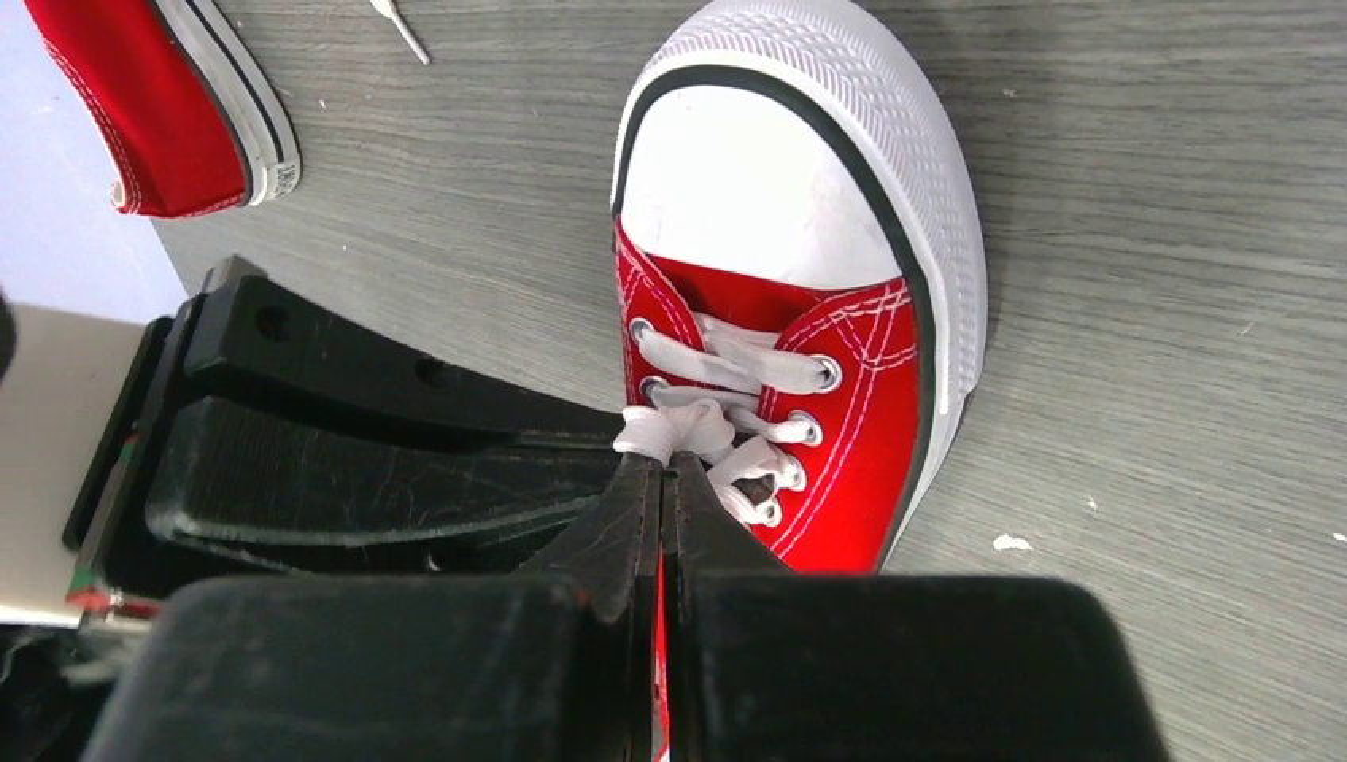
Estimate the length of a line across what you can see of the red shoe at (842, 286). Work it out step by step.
Real size ≈ 8.2 cm
Endpoints: (620, 286), (985, 286)
Size in pixels = 985 - 620 = 365 px
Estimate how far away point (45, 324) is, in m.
0.121
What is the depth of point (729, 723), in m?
0.030
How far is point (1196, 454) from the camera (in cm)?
15.2
